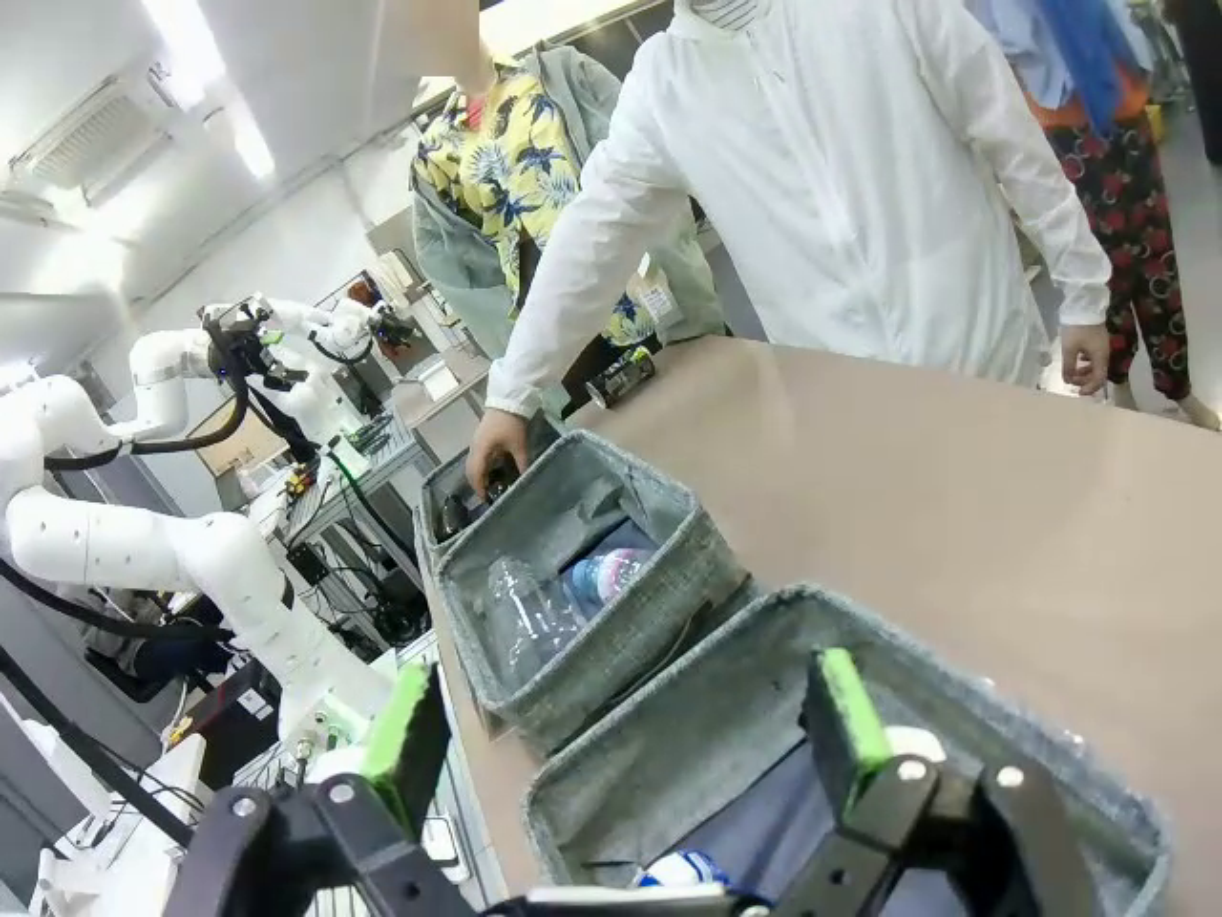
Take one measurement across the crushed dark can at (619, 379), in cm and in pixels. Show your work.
Real size ≈ 11.5 cm
Edges: (593, 400), (649, 358)
Size in the image = √((649 − 593)² + (400 − 358)²) = 70 px
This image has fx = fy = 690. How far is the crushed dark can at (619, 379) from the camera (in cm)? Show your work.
Depth = focal length × real size / size in the image = 690 × 11.5 / 70 = 113.4 cm
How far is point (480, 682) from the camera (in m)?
0.508
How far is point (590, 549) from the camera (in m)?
0.739
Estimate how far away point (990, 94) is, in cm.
55.6
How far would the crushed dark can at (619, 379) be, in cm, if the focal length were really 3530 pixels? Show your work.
Depth = focal length × real size / size in the image = 3530 × 11.5 / 70 = 579.9 cm
